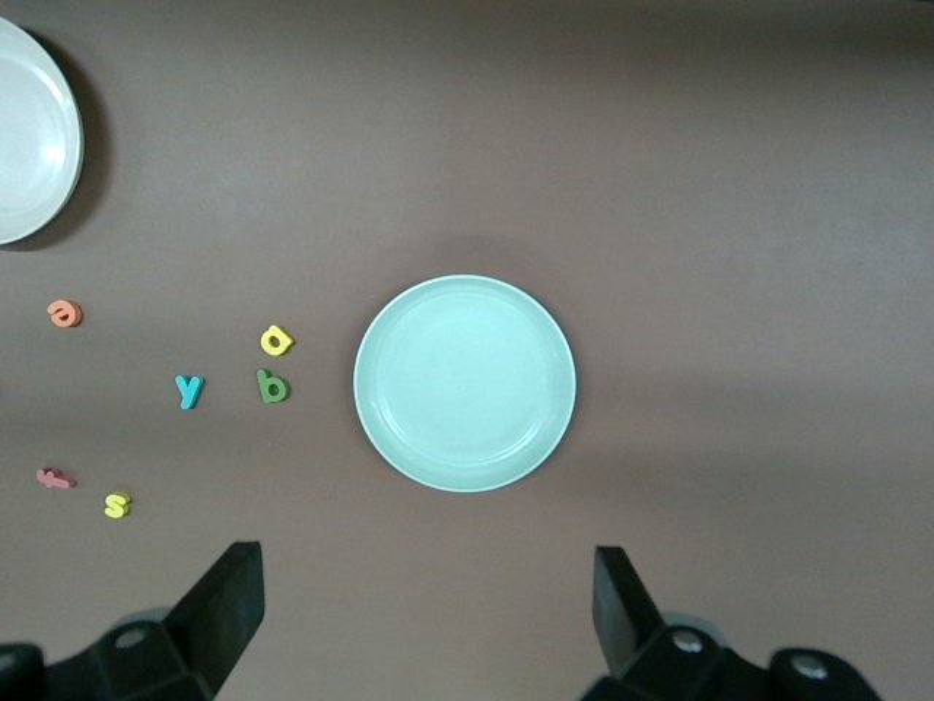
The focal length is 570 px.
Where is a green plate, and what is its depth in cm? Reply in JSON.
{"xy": [464, 383], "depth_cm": 52.6}
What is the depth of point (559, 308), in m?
0.52
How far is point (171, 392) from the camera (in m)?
0.55
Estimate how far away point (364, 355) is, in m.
0.51
